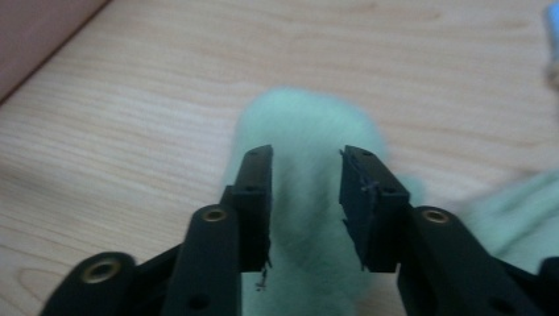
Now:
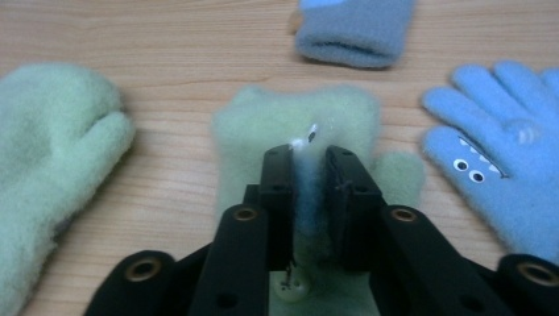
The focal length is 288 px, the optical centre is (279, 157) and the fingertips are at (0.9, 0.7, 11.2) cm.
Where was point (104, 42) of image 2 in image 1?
[317, 57]
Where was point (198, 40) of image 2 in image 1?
[431, 74]
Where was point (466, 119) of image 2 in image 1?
out of view
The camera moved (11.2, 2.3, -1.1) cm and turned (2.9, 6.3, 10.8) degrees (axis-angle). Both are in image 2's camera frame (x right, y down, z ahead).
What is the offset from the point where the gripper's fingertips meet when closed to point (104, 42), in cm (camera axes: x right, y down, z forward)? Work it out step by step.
In image 1: (317, 57)
Lens distortion: small
With the camera's turn undone = (317, 57) rotated by (-2.9, -6.3, -10.8) degrees = (267, 71)
Parallax in x = 267 - 104 = 163 px
Pixels from centre = 267 - 279 = -12 px
Depth = (focal length × move right - pixels from centre × move ahead) / parallax = (288 × 11.2 - (-12) × (-1.1)) / 163 = (3225.6 - 13.2) / 163 = 3212.4 / 163 = 19.7 cm
Right of the camera = (x - centre x) × depth / focal length = (104 - 279) × 19.7 / 288 = -12.0 cm
Down from the camera = (y - centre y) × depth / focal length = (42 - 157) × 19.7 / 288 = -7.9 cm
Offset = (right, down, depth) - fingertips = (-12.0, -7.9, 19.7) - (0.9, 0.7, 11.2) = (-12.9, -8.6, 8.5) cm
Between the fingers? no
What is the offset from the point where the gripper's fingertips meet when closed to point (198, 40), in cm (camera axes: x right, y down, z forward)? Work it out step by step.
In image 1: (431, 74)
Lens distortion: small
With the camera's turn undone = (431, 74) rotated by (-2.9, -6.3, -10.8) degrees = (375, 71)
Parallax in x = 375 - 198 = 177 px
Pixels from centre = 375 - 279 = 96 px
Depth = (focal length × move right - pixels from centre × move ahead) / parallax = (288 × 11.2 - 96 × (-1.1)) / 177 = (3225.6 - (-105.6)) / 177 = 3331.2 / 177 = 18.8 cm
Right of the camera = (x - centre x) × depth / focal length = (198 - 279) × 18.8 / 288 = -5.3 cm
Down from the camera = (y - centre y) × depth / focal length = (40 - 157) × 18.8 / 288 = -7.6 cm
Offset = (right, down, depth) - fingertips = (-5.3, -7.6, 18.8) - (0.9, 0.7, 11.2) = (-6.2, -8.3, 7.6) cm
Between the fingers? no
